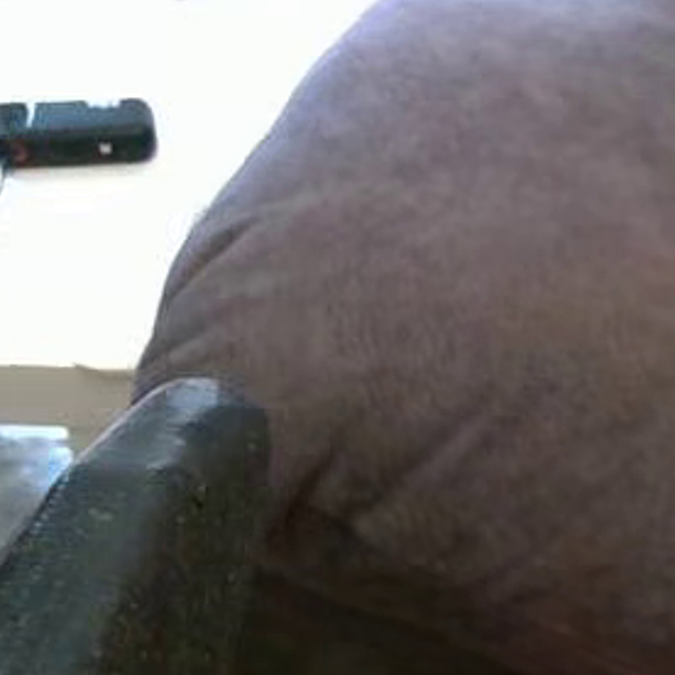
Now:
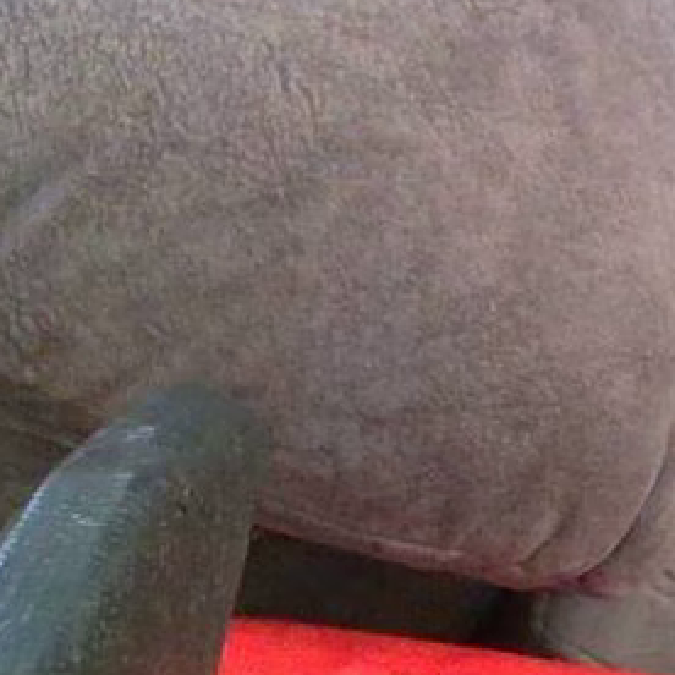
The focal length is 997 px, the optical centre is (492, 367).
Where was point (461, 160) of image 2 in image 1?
out of view
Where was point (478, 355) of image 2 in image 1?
out of view
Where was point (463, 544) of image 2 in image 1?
out of view
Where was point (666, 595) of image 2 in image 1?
out of view
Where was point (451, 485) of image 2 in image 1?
out of view
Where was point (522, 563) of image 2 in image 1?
out of view
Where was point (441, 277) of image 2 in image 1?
out of view
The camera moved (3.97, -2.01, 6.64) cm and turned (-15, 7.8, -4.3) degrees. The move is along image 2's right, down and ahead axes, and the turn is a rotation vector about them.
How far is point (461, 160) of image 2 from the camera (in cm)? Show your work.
Match in image 1: out of view, so can't triangulate
Depth by eye ≈ 19.7 cm
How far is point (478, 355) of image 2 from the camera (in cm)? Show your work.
Match in image 1: out of view, so can't triangulate
Depth by eye ≈ 20.1 cm
